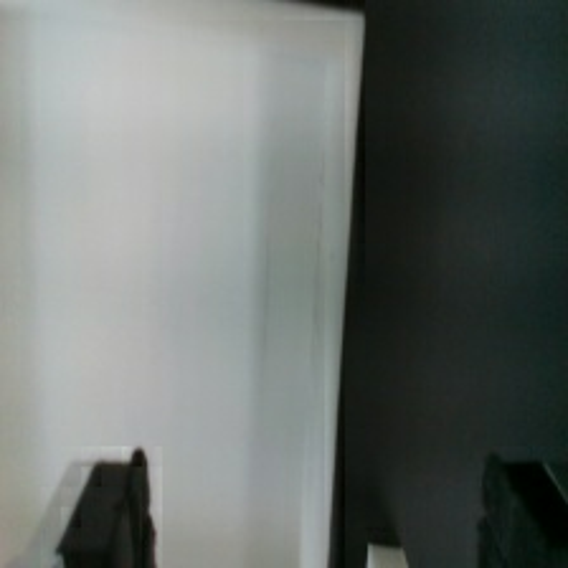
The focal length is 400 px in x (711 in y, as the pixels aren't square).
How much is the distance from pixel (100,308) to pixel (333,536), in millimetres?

147 mm.

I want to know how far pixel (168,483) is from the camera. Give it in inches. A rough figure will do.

9 in.

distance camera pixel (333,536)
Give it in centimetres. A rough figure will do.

23 cm.

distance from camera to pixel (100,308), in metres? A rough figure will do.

0.21 m.

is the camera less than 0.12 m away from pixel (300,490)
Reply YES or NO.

NO.

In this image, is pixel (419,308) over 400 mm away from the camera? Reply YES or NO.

NO.

